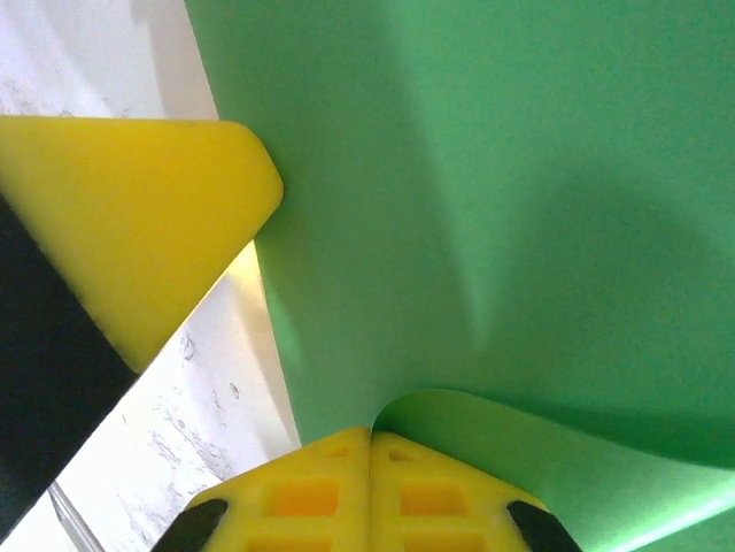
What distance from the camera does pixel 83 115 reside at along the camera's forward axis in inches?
6.03

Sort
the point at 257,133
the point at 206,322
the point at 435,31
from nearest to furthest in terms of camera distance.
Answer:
the point at 435,31 → the point at 257,133 → the point at 206,322

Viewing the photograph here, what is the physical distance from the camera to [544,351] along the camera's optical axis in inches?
2.47

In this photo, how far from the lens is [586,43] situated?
0.164 ft

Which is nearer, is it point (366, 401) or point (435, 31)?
point (435, 31)

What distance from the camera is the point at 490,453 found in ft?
0.238

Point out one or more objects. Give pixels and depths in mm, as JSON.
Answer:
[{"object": "sheet", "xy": [517, 230], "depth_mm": 61}]

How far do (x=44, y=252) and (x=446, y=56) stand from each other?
5.6 cm

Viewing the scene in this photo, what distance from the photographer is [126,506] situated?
0.295 meters

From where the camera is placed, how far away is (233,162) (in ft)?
0.246

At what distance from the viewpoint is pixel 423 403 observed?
3.17 inches

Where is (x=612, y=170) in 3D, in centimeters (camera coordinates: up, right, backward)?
(1.2, 2.8, -5.1)

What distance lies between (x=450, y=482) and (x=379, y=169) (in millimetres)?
51

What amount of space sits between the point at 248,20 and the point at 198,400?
0.401 feet

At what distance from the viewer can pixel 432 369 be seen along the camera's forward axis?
0.078 meters

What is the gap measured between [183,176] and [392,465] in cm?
5.6

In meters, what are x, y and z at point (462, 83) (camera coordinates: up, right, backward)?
(0.027, 0.013, -0.061)

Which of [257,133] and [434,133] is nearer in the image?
[434,133]
